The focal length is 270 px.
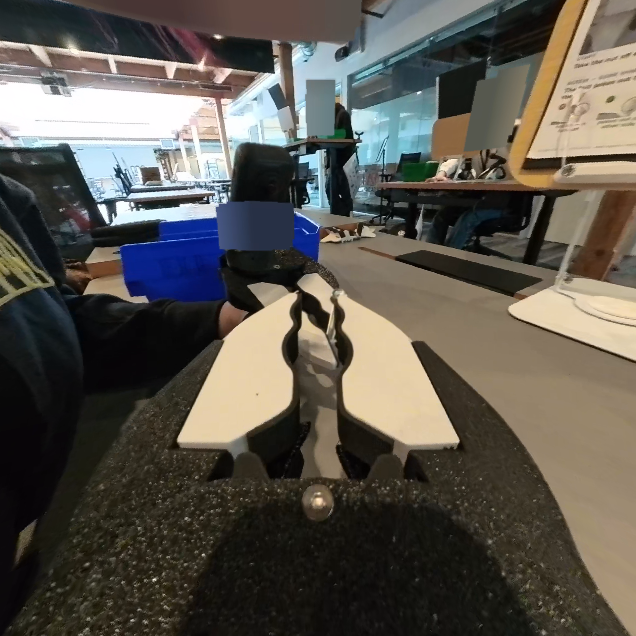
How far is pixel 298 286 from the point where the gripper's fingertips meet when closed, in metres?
0.078

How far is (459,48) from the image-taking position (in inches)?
140.74

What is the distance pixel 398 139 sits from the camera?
15.060ft

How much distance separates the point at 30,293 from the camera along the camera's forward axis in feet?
0.544

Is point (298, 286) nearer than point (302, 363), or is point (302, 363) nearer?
point (298, 286)

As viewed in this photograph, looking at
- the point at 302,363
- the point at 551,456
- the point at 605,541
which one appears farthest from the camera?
the point at 302,363

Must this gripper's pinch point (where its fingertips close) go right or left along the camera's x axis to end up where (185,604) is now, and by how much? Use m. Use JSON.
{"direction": "left", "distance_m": 0.019}

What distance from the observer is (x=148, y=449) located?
0.199 feet

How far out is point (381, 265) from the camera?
0.563m

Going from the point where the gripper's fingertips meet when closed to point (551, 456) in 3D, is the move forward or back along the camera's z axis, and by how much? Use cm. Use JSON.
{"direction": "forward", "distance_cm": 4.0}

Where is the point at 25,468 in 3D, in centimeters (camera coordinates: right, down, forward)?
(-15.1, 7.8, 13.8)

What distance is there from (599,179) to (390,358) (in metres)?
0.394

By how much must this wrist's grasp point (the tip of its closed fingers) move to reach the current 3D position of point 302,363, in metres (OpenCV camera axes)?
(-0.016, 0.059, 0.141)

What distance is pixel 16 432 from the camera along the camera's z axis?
0.428 ft

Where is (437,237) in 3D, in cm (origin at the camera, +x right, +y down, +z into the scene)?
(101.1, -68.3, 225.9)

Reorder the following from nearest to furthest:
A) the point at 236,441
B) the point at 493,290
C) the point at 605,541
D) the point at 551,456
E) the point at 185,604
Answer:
the point at 185,604 < the point at 236,441 < the point at 605,541 < the point at 551,456 < the point at 493,290

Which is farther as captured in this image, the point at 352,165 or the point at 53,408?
the point at 352,165

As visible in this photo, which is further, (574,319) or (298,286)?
(574,319)

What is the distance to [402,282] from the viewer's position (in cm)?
47.4

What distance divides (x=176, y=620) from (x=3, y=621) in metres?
0.184

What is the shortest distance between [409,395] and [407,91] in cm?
573.1

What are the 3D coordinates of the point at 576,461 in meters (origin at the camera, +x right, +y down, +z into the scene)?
(0.173, 0.097, 0.179)

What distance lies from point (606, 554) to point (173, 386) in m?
0.222

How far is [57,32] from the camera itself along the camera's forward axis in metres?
3.513

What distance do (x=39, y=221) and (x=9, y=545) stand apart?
0.809ft

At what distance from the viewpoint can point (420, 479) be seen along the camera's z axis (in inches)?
2.30

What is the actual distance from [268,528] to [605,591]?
188 mm
